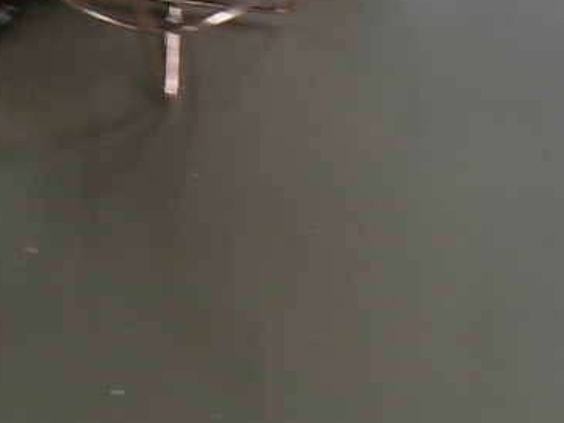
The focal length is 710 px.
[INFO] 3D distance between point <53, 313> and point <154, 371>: 4 cm
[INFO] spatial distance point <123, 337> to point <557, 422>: 16 cm
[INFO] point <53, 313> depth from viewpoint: 26 cm
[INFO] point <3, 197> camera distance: 27 cm
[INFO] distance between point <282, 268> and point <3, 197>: 10 cm
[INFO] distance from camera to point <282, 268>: 27 cm
